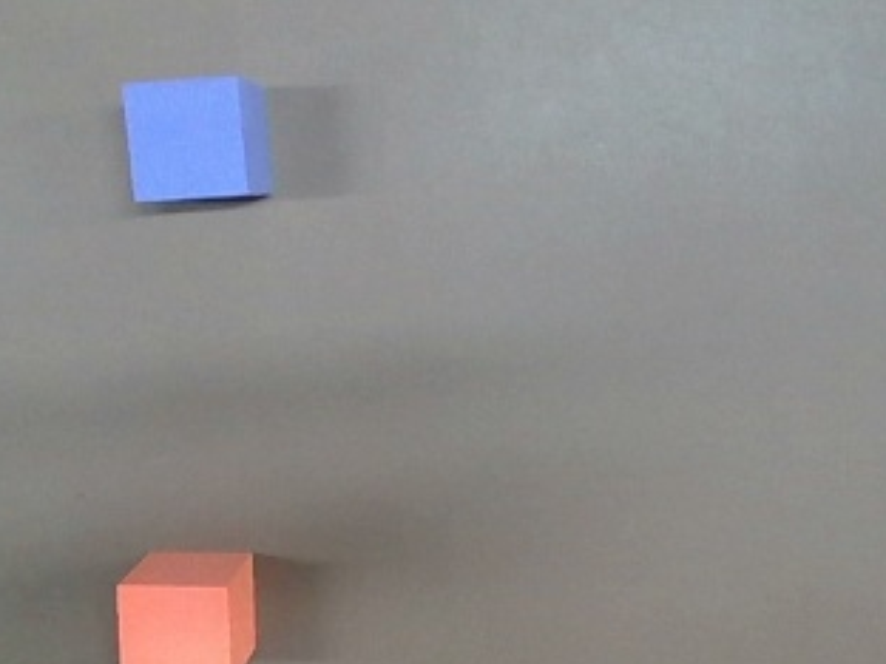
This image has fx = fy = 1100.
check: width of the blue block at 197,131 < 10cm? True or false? true
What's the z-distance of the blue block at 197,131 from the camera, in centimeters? Looks like 55.8cm.
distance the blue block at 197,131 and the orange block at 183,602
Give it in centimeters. Roughly 25.2cm.
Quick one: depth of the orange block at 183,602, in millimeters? 598mm.
